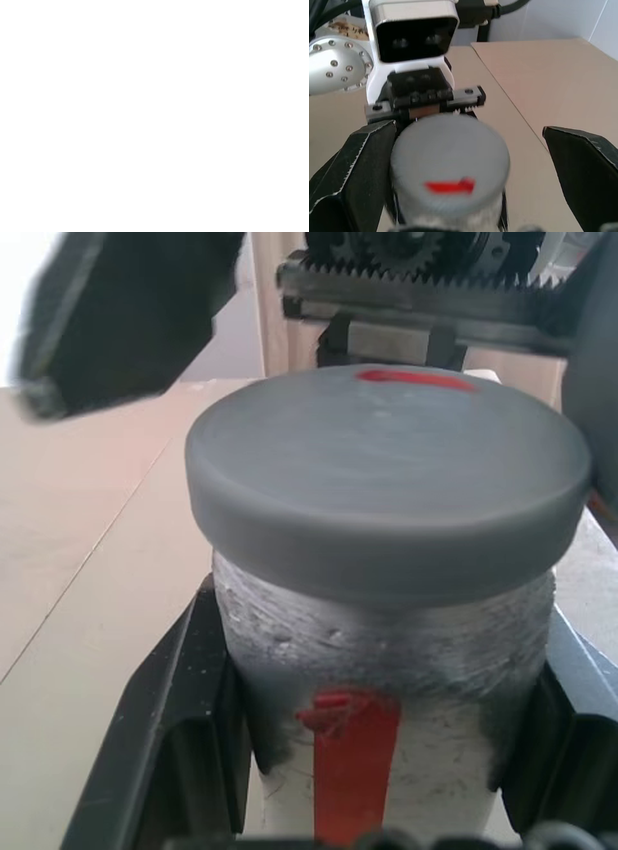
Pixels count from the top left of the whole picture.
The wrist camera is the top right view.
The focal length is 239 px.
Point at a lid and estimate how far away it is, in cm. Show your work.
Pixel: (450, 155)
Edges: (392, 154), (507, 173)
Apparent span = √((507 - 392)² + (173 - 154)²) = 117 px
Real span ≈ 4.8 cm
Distance = focal length × real span / apparent span = 239 × 4.8 / 117 = 9.8 cm
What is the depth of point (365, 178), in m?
0.07
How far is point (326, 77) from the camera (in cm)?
20.1
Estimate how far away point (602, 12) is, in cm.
75.3
